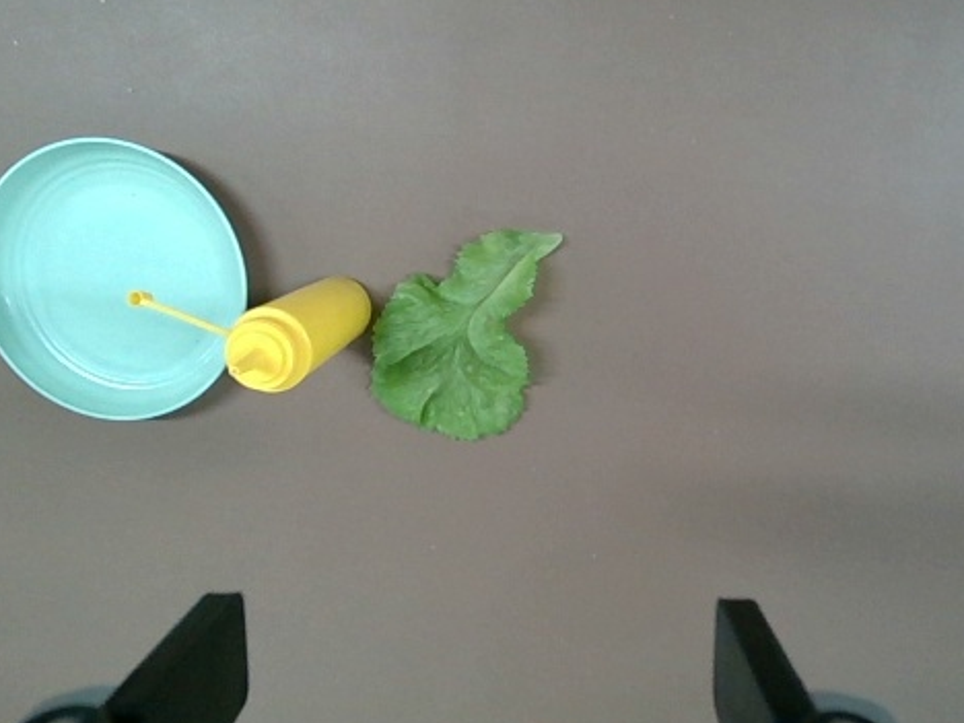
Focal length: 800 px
[request] If this picture were rotated 180 degrees, would the lettuce leaf end up to the right or left of the yellow bottle located at x=295, y=332?
[reply] left
[request] If you trim the photo inward from its left edge, which gets cut off first, the yellow bottle located at x=295, y=332 or the lettuce leaf?
[reply] the yellow bottle
